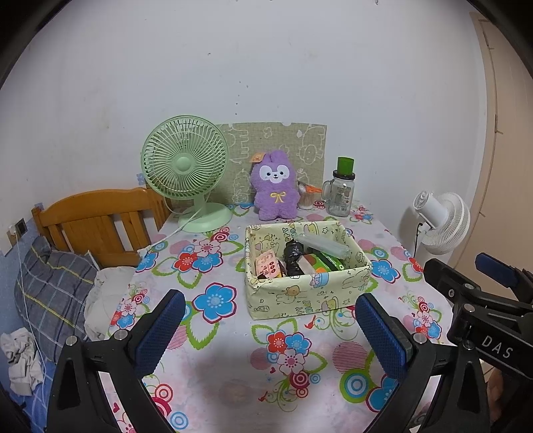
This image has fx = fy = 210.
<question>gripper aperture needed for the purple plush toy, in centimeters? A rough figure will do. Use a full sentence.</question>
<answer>Side to side, the width of the purple plush toy is about 12 centimetres.</answer>
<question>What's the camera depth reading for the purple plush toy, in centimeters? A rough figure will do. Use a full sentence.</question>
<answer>The purple plush toy has a depth from the camera of 59 centimetres.</answer>
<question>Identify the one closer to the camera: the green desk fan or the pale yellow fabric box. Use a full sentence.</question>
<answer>Of the green desk fan and the pale yellow fabric box, the one in front from the camera's view is the pale yellow fabric box.</answer>
